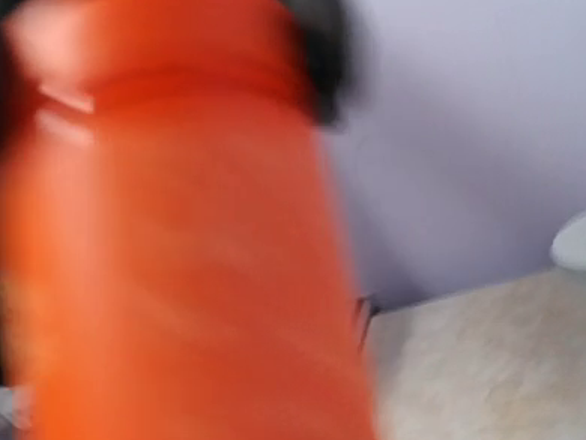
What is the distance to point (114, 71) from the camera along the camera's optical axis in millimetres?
105

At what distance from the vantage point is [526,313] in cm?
62.3

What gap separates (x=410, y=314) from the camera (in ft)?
2.34

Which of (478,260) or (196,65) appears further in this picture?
(478,260)

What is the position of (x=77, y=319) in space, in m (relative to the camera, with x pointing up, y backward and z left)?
(-0.013, -0.098, 0.028)

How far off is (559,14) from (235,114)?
62.4 centimetres

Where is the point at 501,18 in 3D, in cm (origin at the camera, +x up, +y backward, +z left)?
(18.1, -66.9, -18.7)

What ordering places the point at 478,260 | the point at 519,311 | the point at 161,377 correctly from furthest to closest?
the point at 478,260 → the point at 519,311 → the point at 161,377

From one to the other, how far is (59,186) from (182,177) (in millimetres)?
19

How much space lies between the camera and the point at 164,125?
0.10 meters

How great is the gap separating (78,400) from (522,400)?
0.46m

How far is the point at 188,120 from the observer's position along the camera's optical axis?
10.3cm

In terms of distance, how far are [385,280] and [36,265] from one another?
69.7cm

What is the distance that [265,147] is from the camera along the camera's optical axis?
0.11 metres

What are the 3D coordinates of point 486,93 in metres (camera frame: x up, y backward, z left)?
(0.117, -0.695, -0.178)

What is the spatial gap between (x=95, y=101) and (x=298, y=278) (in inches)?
1.48

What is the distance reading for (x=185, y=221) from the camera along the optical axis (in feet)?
0.32

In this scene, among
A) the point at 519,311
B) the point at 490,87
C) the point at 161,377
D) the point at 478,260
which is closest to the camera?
the point at 161,377

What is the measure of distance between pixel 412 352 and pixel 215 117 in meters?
0.56

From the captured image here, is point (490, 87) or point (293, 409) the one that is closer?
point (293, 409)

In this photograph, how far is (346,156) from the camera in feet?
2.46

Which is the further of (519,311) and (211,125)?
(519,311)

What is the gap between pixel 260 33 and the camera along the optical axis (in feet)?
0.38
